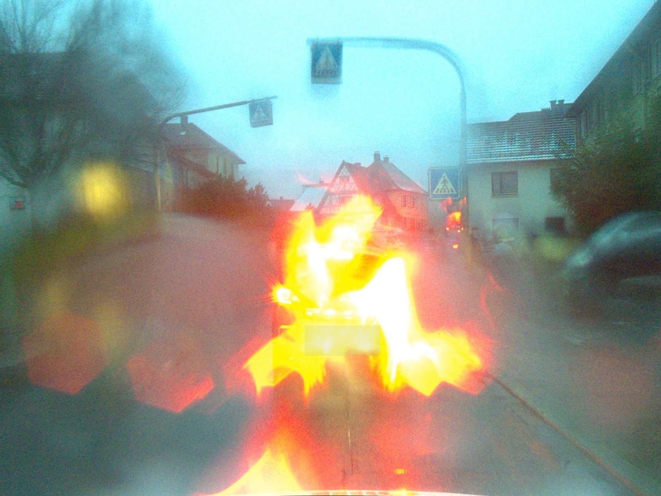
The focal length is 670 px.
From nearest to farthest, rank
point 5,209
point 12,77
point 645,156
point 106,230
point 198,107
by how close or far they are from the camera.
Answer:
1. point 12,77
2. point 645,156
3. point 198,107
4. point 5,209
5. point 106,230

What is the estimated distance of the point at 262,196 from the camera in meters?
36.2

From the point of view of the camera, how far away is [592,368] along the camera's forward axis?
7.59 meters

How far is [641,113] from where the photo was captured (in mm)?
23434

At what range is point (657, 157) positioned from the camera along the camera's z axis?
17321 millimetres

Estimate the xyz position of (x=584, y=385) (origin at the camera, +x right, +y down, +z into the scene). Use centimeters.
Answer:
(264, 136, 693)

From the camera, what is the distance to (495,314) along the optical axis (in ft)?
43.2

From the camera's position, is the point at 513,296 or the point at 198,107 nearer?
the point at 513,296

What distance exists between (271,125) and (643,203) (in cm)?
1251

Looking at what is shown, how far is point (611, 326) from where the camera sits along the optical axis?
1082 cm

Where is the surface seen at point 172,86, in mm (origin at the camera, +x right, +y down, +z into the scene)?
(-3895, -3804, 16445)

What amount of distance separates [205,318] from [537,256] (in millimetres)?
12435

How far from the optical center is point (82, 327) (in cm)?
1189

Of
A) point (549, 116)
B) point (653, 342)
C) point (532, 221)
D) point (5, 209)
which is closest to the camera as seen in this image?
point (653, 342)

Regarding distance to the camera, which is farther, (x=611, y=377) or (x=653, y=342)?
(x=653, y=342)

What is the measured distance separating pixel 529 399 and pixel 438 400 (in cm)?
90

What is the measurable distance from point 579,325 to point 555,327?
1.34 ft

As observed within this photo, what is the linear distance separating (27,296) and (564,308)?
10.0 metres

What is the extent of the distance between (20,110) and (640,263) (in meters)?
12.8

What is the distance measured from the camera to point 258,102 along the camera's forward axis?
23.9 m

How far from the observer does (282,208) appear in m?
39.6

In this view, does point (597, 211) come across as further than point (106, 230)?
No

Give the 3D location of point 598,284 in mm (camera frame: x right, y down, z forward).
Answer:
(4890, 636, 12156)
